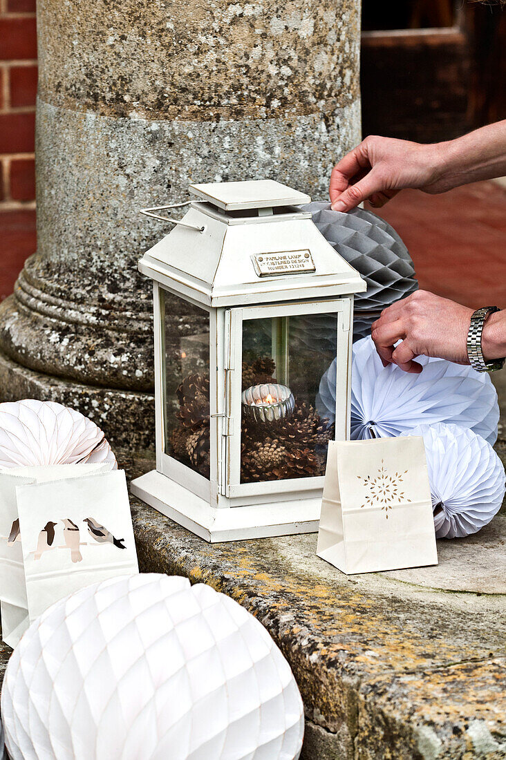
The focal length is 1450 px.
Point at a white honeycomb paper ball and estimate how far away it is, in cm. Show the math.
Location: (410, 396)
Edges: (319, 389), (498, 403)
Size in pixels = sqrt((498 - 319)^2 + (403 - 389)^2) = 180 px
Actual size ≈ 20.0 cm
Depth = focal length * actual size / size in pixels = 1450 * 20.0 / 180 = 161.1 cm
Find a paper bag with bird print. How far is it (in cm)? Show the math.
Location: (74, 535)
Edges: (30, 620), (118, 470)
Size in pixels = sqrt((118 - 30)^2 + (620 - 470)^2) = 174 px
Actual size ≈ 17.7 cm
Depth = focal length * actual size / size in pixels = 1450 * 17.7 / 174 = 147.5 cm
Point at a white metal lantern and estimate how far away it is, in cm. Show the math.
Location: (247, 363)
Edges: (235, 539), (256, 183)
Size in pixels = sqrt((256 - 235)^2 + (539 - 183)^2) = 357 px
Actual size ≈ 37.8 cm
Depth = focal length * actual size / size in pixels = 1450 * 37.8 / 357 = 153.5 cm
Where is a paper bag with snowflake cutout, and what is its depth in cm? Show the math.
Location: (377, 506)
Edges: (372, 571), (379, 439)
Size in pixels = sqrt((379 - 372)^2 + (571 - 439)^2) = 132 px
Actual size ≈ 13.6 cm
Depth = focal length * actual size / size in pixels = 1450 * 13.6 / 132 = 149.4 cm
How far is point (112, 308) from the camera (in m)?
1.84
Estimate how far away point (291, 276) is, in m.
1.50
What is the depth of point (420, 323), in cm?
155.8
